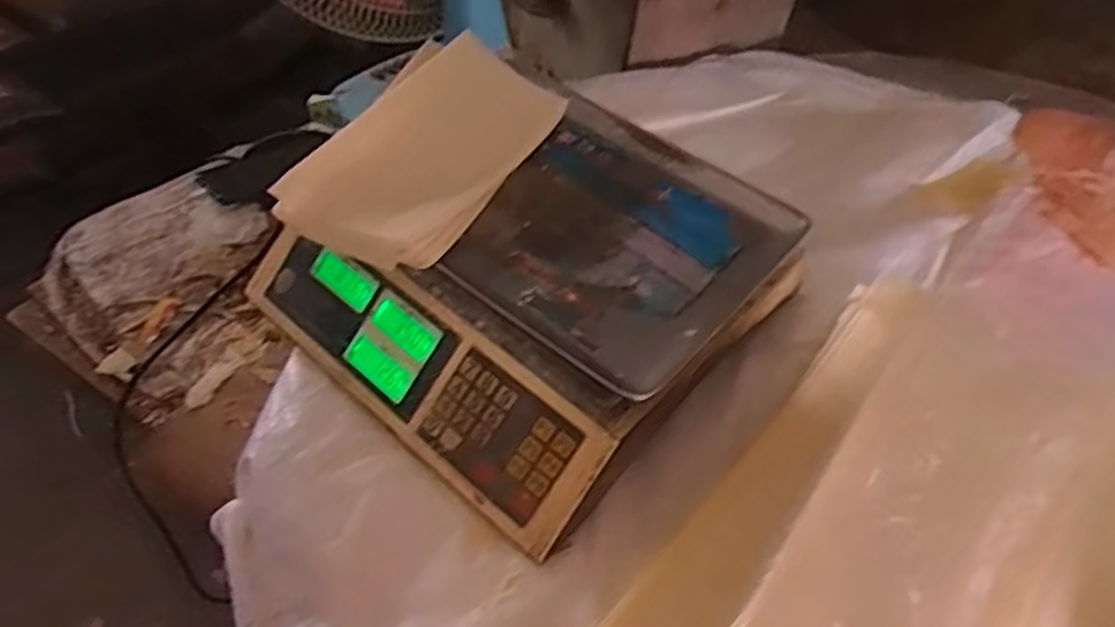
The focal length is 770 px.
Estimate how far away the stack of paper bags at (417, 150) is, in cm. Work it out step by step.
Edge pixels: (510, 66), (330, 248)
Physical size ≈ 19.3 cm
Size in the image = √((510 - 330)² + (248 - 66)²) = 256 px
Depth = focal length · physical size / size in the image = 770 · 19.3 / 256 = 58.1 cm
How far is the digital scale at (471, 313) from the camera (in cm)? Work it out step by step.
Edge pixels: (757, 187), (466, 503)
Physical size ≈ 33.7 cm
Size in the image = √((757 - 466)² + (503 - 187)²) = 430 px
Depth = focal length · physical size / size in the image = 770 · 33.7 / 430 = 60.3 cm
